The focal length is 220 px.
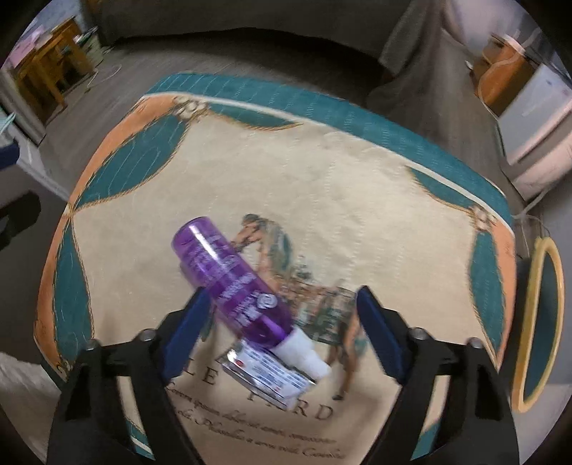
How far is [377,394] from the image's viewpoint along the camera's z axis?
121mm

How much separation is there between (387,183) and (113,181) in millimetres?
252

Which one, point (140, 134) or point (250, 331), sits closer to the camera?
point (250, 331)

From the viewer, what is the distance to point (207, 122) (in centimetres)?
17.9

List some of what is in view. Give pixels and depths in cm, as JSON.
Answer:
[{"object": "silver foil packet", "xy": [266, 376], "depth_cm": 11.9}, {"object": "purple bottle", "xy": [232, 283], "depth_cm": 11.7}, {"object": "horse-patterned cloth", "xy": [322, 179], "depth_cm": 16.9}]

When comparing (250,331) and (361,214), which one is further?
(361,214)

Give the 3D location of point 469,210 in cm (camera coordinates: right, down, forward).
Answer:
(18.9, -2.4, 16.2)

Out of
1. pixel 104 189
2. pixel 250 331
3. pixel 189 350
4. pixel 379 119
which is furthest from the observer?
pixel 379 119

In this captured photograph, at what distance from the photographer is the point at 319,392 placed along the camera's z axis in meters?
0.123

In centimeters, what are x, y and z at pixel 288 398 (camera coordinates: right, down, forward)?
(0.3, 10.8, 11.5)

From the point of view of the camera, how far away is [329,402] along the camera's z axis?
12.1cm

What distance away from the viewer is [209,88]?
189 millimetres

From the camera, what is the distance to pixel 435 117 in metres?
0.548

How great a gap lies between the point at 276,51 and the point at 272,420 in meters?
0.929

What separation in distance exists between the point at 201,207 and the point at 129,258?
7.4 cm

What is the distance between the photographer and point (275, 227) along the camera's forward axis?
159 millimetres

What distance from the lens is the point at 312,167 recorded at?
0.562 ft

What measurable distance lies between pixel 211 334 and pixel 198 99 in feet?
0.716
